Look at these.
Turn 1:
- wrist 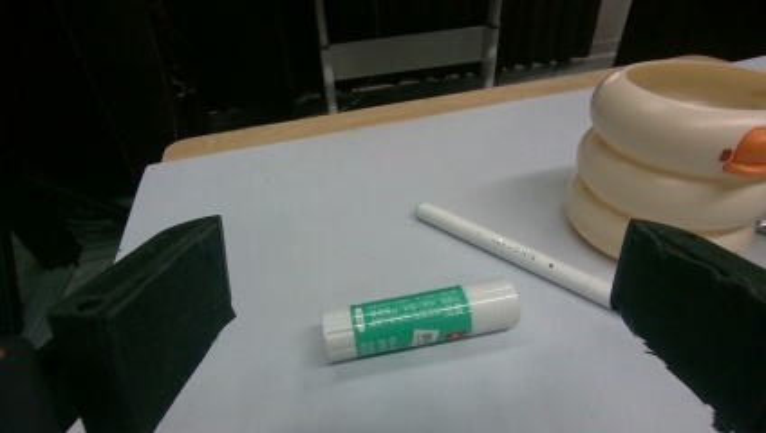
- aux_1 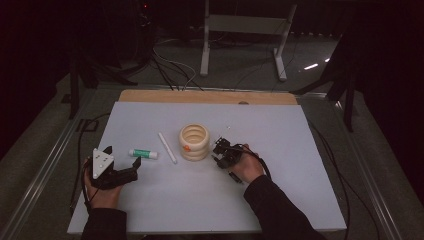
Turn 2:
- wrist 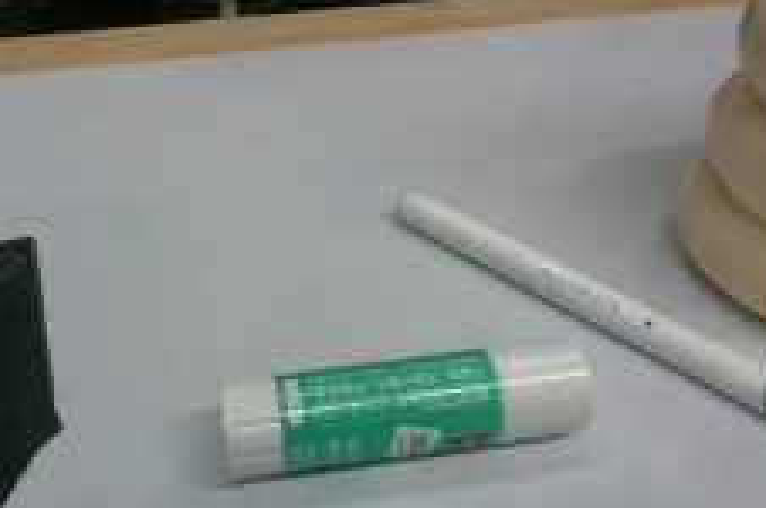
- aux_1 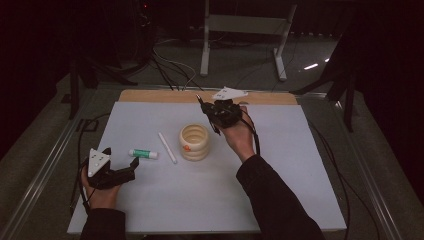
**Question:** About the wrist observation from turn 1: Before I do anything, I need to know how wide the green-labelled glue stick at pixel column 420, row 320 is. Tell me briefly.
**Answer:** Around 25 mm across.

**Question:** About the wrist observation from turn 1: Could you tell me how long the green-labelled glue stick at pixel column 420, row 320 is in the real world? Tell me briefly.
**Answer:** Roughly 96 mm at its longest.

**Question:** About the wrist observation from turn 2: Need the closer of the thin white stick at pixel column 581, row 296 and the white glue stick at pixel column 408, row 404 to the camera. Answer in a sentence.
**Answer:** It looks like the white glue stick is nearer.

